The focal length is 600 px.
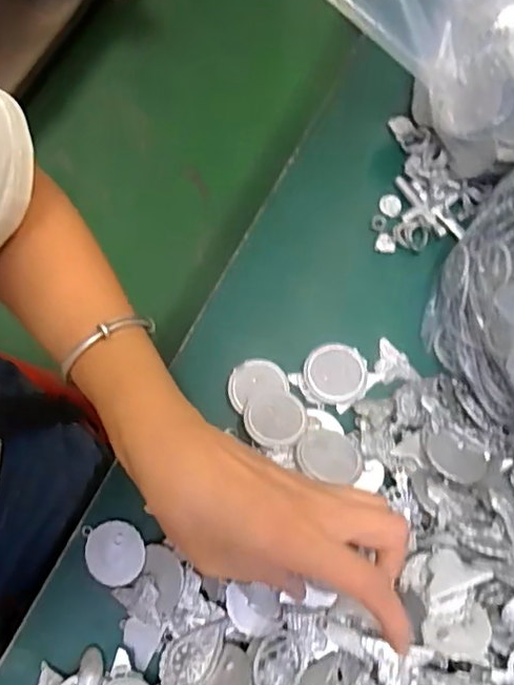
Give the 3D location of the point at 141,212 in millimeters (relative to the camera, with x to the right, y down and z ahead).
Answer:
(-256, -267, 1250)

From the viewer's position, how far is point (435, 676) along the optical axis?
32.1cm

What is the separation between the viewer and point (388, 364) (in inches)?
16.40

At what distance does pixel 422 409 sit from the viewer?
0.403 meters

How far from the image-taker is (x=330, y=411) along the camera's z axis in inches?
15.82

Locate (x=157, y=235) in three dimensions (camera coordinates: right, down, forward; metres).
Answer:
(-0.224, -0.219, 1.256)

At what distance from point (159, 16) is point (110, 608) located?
1297mm

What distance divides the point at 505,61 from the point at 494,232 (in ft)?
0.382

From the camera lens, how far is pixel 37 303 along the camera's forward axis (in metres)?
0.340

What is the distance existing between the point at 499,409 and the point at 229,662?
227 millimetres

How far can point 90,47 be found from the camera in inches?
48.71

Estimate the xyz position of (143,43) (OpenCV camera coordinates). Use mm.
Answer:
(-257, -632, 1288)

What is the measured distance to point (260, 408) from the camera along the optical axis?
15.38 inches

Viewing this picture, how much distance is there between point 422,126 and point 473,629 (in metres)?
0.335

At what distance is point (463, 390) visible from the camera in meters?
0.414

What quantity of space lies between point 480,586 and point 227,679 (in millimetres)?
149

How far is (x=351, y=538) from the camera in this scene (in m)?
0.269

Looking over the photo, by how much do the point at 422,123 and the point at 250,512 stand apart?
1.084 ft
